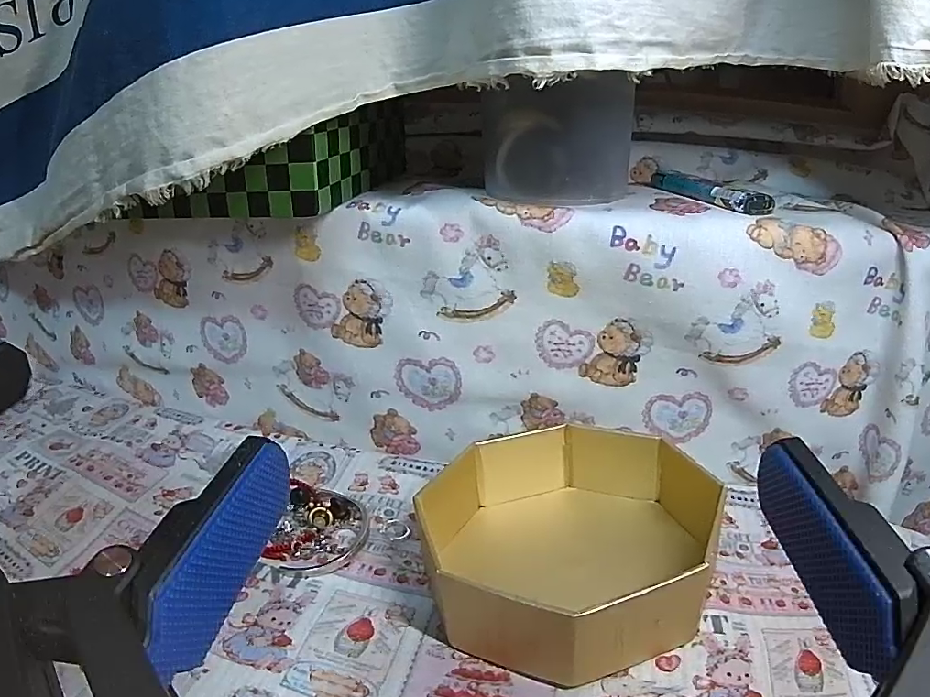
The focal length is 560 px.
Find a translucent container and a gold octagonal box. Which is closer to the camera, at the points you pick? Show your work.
Translucent container: pixel (558, 151), depth ≈ 26.7 cm
Gold octagonal box: pixel (572, 568), depth ≈ 21.9 cm
Comparison: 21.9 < 26.7
Closer to the camera: gold octagonal box
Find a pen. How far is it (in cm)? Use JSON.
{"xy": [714, 192], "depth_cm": 27.6}
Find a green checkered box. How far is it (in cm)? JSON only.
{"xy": [306, 179], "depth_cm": 24.5}
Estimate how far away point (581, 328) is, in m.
0.274
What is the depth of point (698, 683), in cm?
15.3
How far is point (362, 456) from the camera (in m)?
0.299
